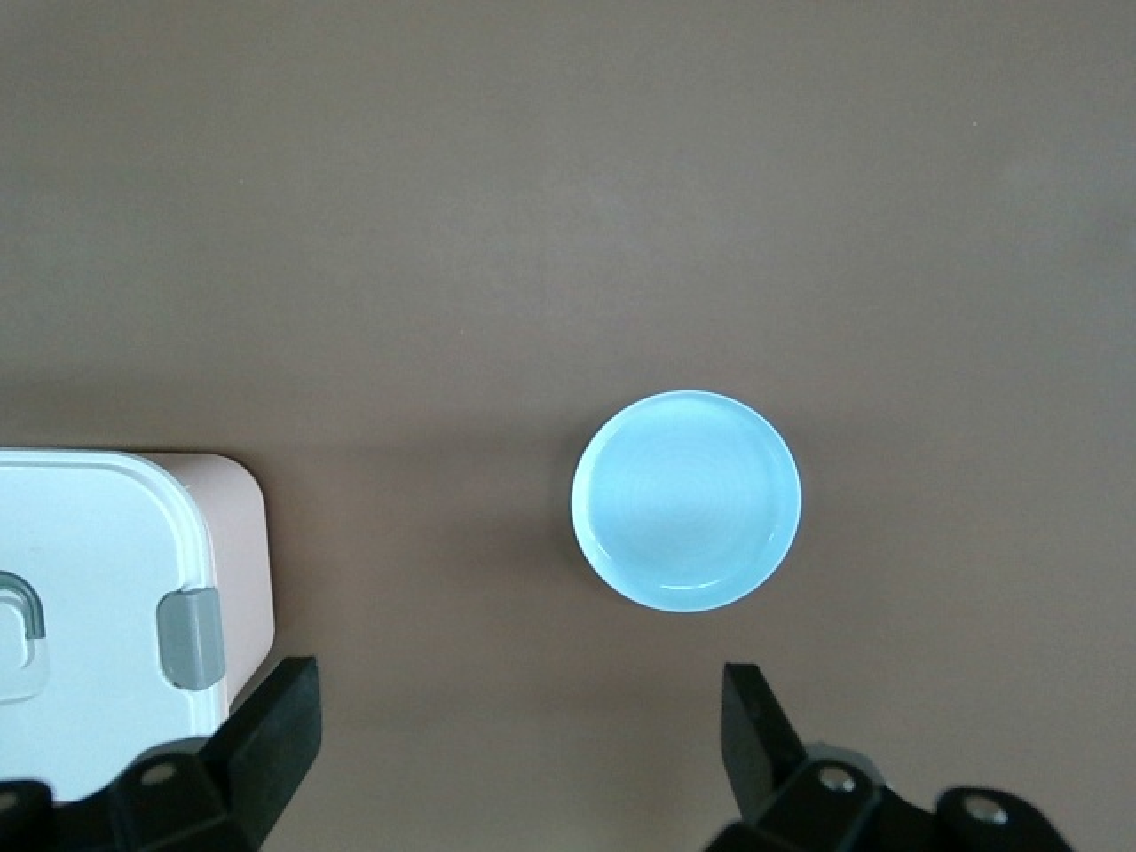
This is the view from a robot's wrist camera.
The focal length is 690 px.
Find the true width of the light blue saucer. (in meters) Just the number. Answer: 0.185
